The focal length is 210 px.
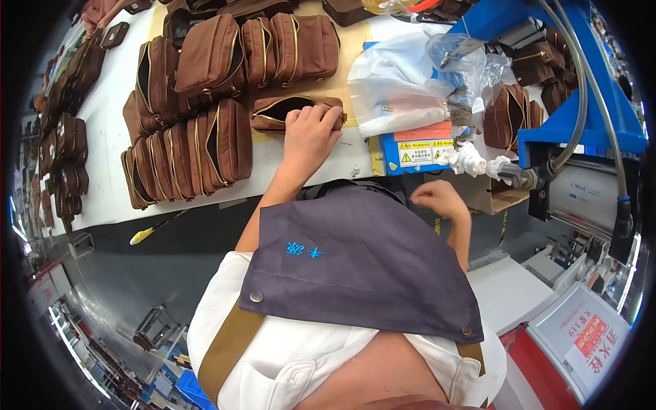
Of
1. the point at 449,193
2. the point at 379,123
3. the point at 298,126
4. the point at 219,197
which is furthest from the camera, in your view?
the point at 219,197

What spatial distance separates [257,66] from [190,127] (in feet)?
0.662

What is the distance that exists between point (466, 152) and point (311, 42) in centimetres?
41.7

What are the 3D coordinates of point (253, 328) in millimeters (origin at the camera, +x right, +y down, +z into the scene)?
(-72, 117, 153)

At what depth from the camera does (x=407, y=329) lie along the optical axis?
5.57 inches

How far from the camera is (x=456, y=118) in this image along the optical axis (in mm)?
303

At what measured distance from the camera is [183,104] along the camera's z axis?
0.355m

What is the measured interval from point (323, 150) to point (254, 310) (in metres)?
0.268

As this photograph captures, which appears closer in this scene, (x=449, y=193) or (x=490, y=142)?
(x=449, y=193)

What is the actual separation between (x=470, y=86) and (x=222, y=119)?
60.6 cm

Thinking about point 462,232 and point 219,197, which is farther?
point 219,197

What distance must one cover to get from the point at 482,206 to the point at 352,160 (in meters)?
0.609

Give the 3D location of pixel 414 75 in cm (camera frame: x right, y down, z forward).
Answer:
(18.1, -27.5, 38.8)

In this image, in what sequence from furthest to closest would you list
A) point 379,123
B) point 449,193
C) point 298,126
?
point 379,123, point 449,193, point 298,126

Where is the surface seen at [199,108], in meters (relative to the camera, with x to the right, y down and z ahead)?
(-0.312, -0.210, 0.383)

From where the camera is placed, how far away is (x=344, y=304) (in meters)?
0.164

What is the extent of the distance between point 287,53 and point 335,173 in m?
0.312

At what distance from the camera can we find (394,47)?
37.8 cm

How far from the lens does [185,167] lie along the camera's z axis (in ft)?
1.296

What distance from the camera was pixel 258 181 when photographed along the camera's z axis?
20.45 inches

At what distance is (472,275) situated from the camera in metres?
1.232

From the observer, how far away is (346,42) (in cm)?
44.1
